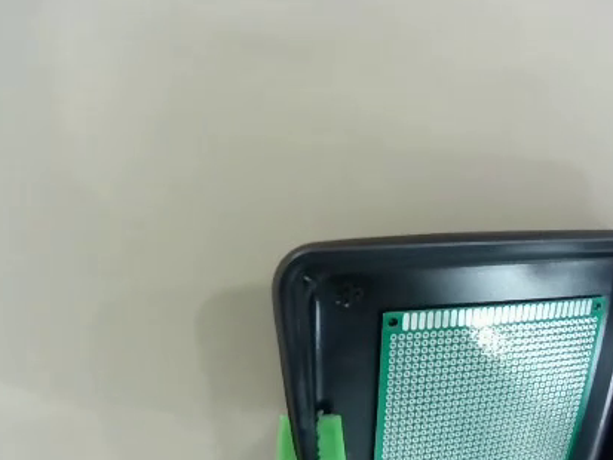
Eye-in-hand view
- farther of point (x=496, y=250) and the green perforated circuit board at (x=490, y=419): The green perforated circuit board at (x=490, y=419)
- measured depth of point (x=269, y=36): 13.4 centimetres
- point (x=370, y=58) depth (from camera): 13.8 centimetres
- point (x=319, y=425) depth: 13.6 centimetres
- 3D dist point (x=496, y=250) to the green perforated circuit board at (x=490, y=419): 7.4 centimetres
